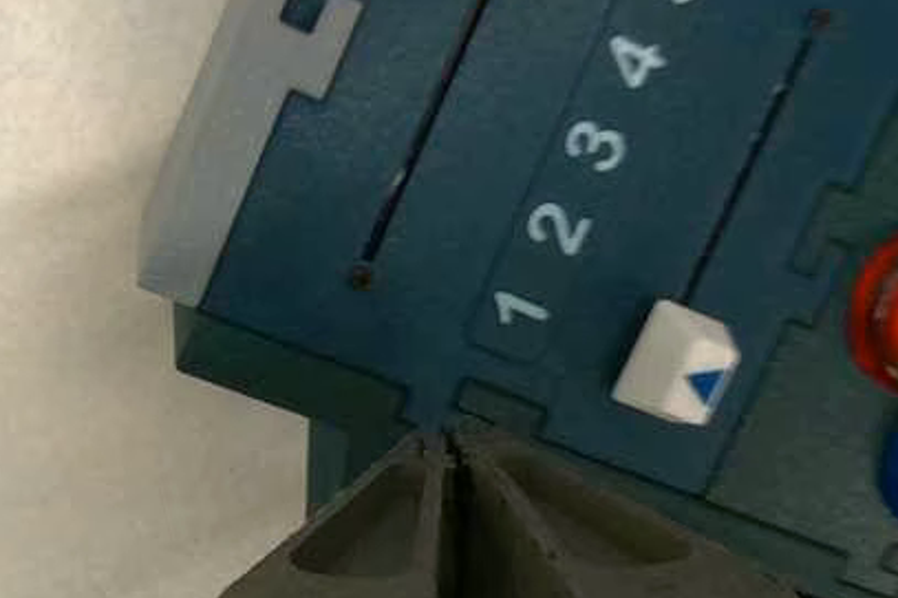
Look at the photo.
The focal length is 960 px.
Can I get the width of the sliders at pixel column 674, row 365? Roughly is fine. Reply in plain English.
It's about 19 mm across.
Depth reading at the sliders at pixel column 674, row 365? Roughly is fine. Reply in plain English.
I'd say 165 mm.
